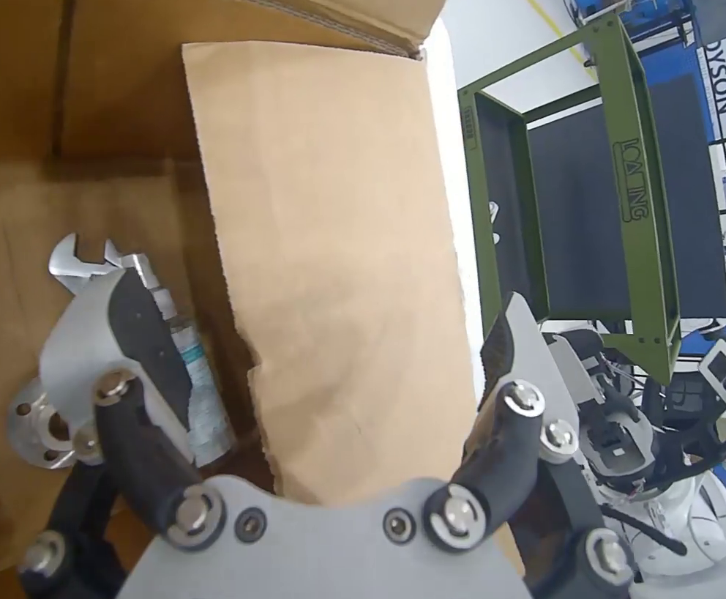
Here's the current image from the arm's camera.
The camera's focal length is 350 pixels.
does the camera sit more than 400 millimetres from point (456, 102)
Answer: Yes.
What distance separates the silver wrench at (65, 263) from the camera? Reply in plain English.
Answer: The distance from the camera to the silver wrench at (65, 263) comes out to 182 millimetres.
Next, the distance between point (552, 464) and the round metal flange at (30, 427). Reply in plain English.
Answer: The straight-line distance between point (552, 464) and the round metal flange at (30, 427) is 238 millimetres.
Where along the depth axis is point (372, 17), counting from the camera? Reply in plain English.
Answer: The camera is separated from point (372, 17) by 152 millimetres.
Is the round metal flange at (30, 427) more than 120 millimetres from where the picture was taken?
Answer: Yes.
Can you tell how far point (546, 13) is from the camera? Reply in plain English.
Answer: From where the picture was taken, point (546, 13) is about 2971 millimetres away.
